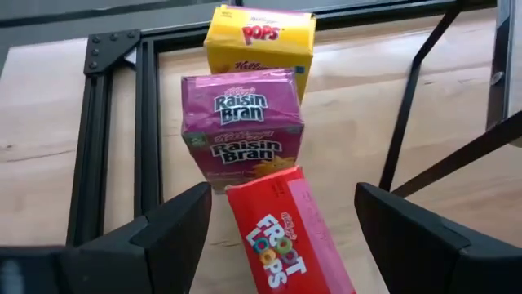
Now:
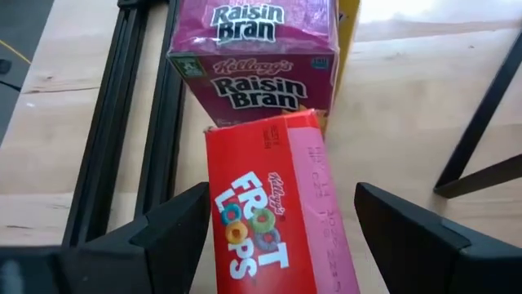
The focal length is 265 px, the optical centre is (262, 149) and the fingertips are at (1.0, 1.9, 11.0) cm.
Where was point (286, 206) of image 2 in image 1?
[297, 233]
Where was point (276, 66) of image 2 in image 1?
[261, 134]
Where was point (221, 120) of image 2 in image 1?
[211, 172]
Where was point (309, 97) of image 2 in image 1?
[283, 150]
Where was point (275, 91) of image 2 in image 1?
[257, 149]
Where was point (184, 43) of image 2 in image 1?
[196, 125]
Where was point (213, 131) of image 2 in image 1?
[232, 189]
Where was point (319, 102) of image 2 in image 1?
[290, 153]
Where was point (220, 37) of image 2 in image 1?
[223, 119]
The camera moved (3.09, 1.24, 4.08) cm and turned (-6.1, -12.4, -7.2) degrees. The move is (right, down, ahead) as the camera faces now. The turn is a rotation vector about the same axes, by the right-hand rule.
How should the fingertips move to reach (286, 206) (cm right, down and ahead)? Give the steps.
Same point in image 1: (297, 233)
Lens distortion: small
Without the rotation = (297, 233) rotated by (6.1, 12.4, 7.2) degrees = (346, 214)
Parallax in x = 346 - 286 = 60 px
Pixels from centre = 346 - 262 = 84 px
Depth = (focal length * move right - pixels from centre * move ahead) / parallax = (265 * 3.09 - 84 * 4.08) / 60 = (818.85 - 342.72) / 60 = 476.13 / 60 = 7.9 cm
Right of the camera = (x - centre x) * depth / focal length = (286 - 262) * 7.9 / 265 = 0.7 cm
Down from the camera = (y - centre y) * depth / focal length = (206 - 149) * 7.9 / 265 = 1.7 cm
From the fingertips = (right, down, depth) - fingertips = (0.7, 1.7, 7.9) - (1.0, 1.9, 11.0) = (-0.3, -0.2, -3.1) cm
Is that point where the fingertips would close? maybe
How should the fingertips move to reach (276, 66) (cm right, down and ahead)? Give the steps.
Same point in image 1: (261, 134)
Lens distortion: small
Without the rotation = (261, 134) rotated by (6.1, 12.4, 7.2) degrees = (323, 108)
Parallax in x = 323 - 276 = 47 px
Pixels from centre = 323 - 262 = 61 px
Depth = (focal length * move right - pixels from centre * move ahead) / parallax = (265 * 3.09 - 61 * 4.08) / 47 = (818.85 - 248.88) / 47 = 569.97 / 47 = 12.1 cm
Right of the camera = (x - centre x) * depth / focal length = (276 - 262) * 12.1 / 265 = 0.6 cm
Down from the camera = (y - centre y) * depth / focal length = (66 - 149) * 12.1 / 265 = -3.8 cm
From the fingertips = (right, down, depth) - fingertips = (0.6, -3.8, 12.1) - (1.0, 1.9, 11.0) = (-0.4, -5.7, 1.1) cm
Is that point where the fingertips would close? no
